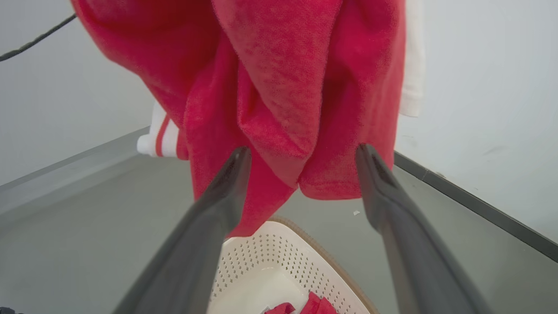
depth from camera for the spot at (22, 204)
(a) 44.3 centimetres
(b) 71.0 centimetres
(b)
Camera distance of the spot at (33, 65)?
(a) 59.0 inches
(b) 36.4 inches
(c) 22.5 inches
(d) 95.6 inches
(c)
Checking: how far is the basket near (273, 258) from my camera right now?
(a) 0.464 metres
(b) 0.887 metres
(a)
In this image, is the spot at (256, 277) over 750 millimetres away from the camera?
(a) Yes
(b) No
(b)
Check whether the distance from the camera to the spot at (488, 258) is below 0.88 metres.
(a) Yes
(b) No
(a)
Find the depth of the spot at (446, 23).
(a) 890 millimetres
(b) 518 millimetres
(b)
